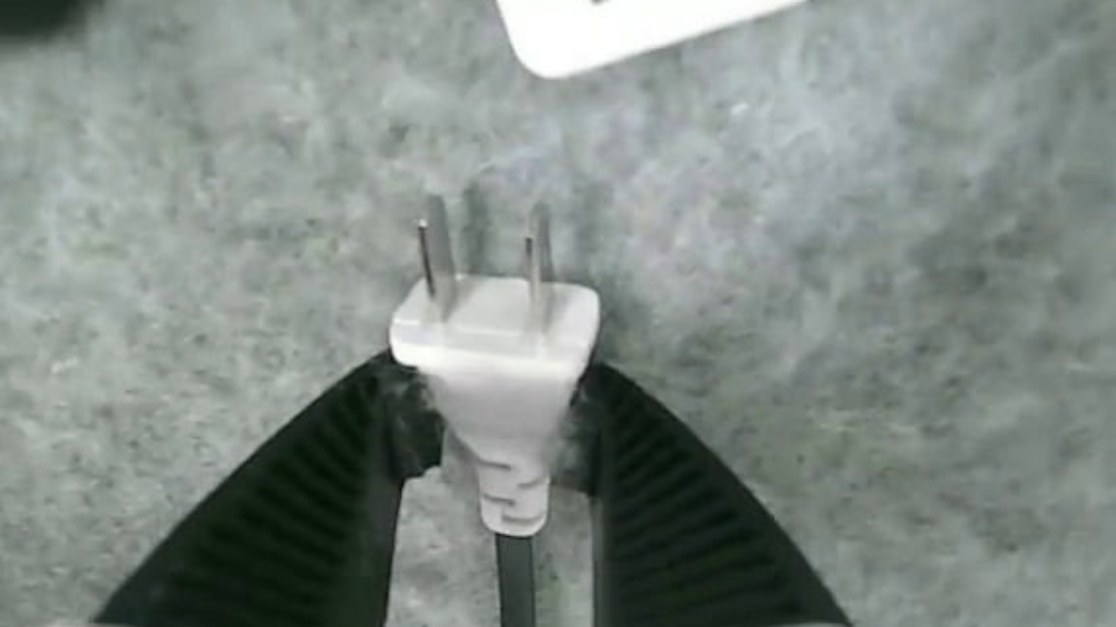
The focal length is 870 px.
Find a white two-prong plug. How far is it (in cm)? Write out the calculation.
Location: (501, 346)
Edge pixels: (390, 334), (575, 386)
Size in the image = √((575 − 390)² + (386 − 334)²) = 192 px
Real size ≈ 2.3 cm
Depth = focal length × real size ÷ size in the image = 870 × 2.3 ÷ 192 = 10.4 cm
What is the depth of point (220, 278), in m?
0.113
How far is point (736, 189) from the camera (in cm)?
10.6
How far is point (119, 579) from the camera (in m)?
0.139
